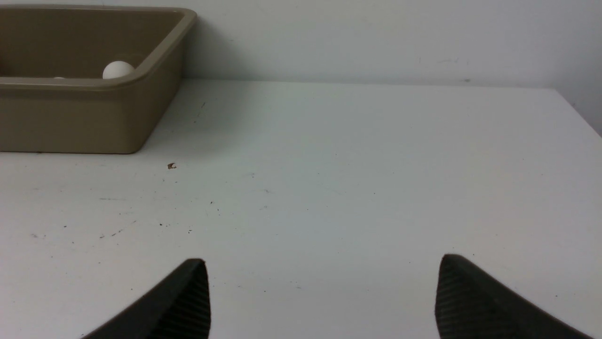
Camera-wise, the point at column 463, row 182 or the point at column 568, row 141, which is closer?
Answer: the point at column 463, row 182
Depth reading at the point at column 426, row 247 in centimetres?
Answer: 32.8 cm
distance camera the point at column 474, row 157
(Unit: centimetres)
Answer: 43.0 cm
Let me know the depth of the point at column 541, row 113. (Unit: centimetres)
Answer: 51.0 cm
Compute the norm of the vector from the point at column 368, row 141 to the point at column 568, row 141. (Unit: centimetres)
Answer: 21.3 cm
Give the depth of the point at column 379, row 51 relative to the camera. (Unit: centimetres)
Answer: 55.8 cm
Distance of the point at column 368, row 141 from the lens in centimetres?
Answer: 45.4 cm
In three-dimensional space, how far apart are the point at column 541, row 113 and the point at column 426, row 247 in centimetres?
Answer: 29.1 cm
